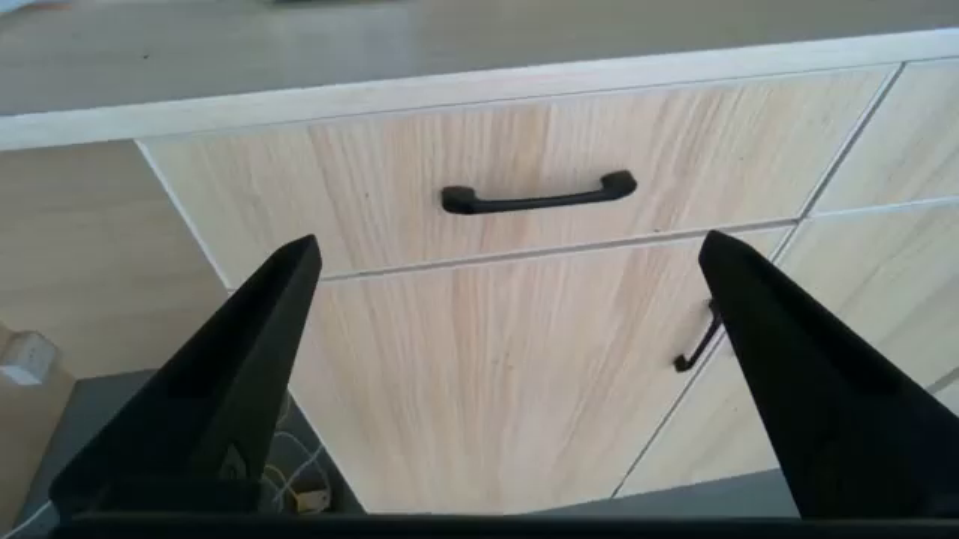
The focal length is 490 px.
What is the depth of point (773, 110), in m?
0.33
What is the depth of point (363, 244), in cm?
34.3
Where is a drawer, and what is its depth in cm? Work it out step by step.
Location: (727, 147)
Endpoints: (186, 213), (842, 143)
Size in pixels = sqrt((842 - 186)^2 + (213 - 143)^2) = 660 px
Real size ≈ 46.8 cm
Depth = focal length * real size / size in pixels = 490 * 46.8 / 660 = 34.7 cm
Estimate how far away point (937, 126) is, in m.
0.40
